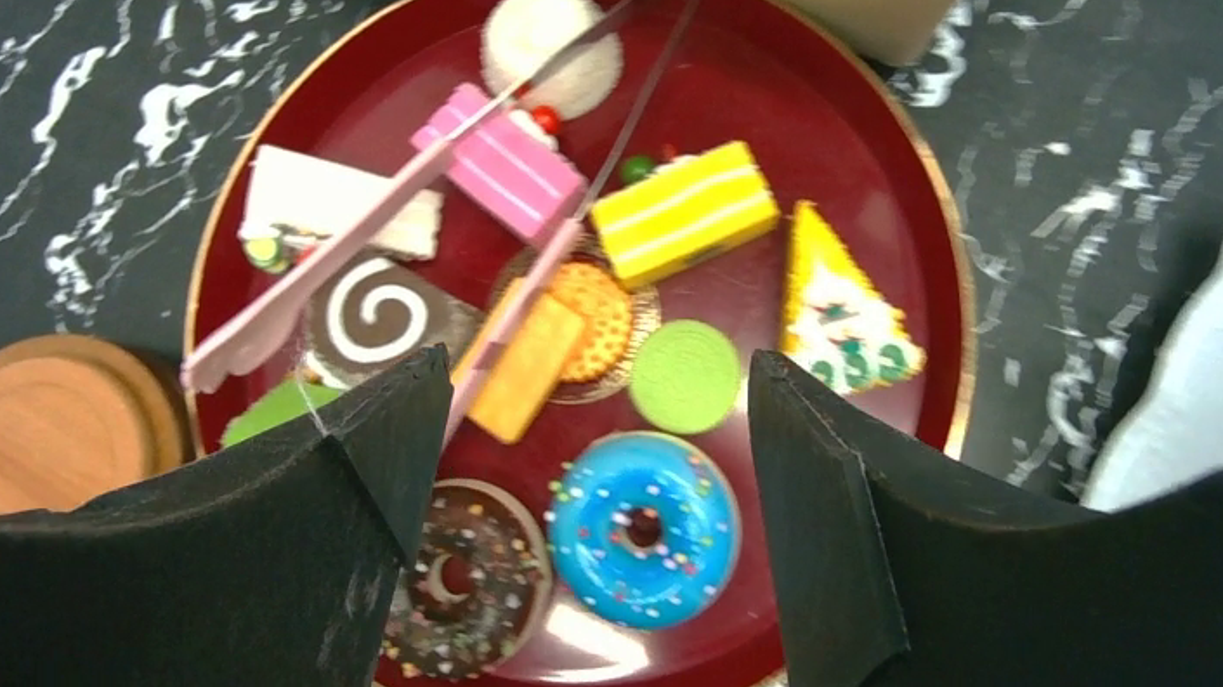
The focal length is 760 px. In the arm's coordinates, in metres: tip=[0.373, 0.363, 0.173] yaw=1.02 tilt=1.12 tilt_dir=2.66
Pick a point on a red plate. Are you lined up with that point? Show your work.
Red plate: pixel (765, 85)
Going straight down, the gripper lands at: (654, 414)
Gap right in the image ≈ 0.050 m
Gap up in the image ≈ 0.137 m
Image right, in the arm's axes = (cos(yaw), sin(yaw)) = (cos(1.02), sin(1.02)) = (0.523, 0.852)
Image up, in the arm's axes = (-sin(yaw), cos(yaw)) = (-0.852, 0.523)
Move = gap right * image right + gap up * image up = 0.050 * (0.523, 0.852) + 0.137 * (-0.852, 0.523) = (-0.091, 0.114) m
Target = tip + move = (0.373, 0.363) + (-0.091, 0.114) = (0.282, 0.477) m
Distance to move = sqrt((-0.091)^2 + 0.114^2) = 0.146 m
Lined up (within 0.02 m)? 0.146 >= 0.02, so no
